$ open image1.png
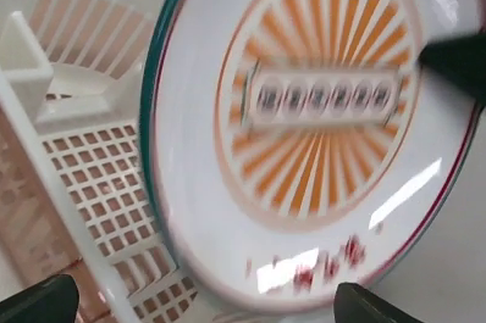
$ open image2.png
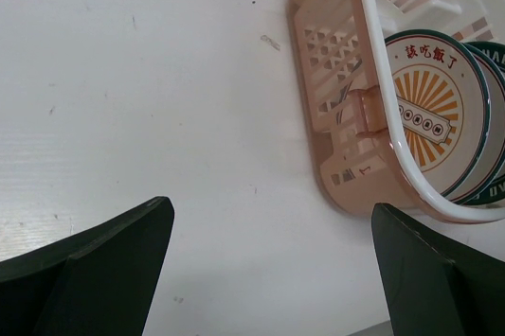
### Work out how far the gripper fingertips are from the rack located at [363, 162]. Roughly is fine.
25 centimeters

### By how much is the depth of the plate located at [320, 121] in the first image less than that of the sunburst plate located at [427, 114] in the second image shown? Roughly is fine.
19 centimeters

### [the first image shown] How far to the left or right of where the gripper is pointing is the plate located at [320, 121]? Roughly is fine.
Right: 5 centimeters

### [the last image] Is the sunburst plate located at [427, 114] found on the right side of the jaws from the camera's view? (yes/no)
Yes

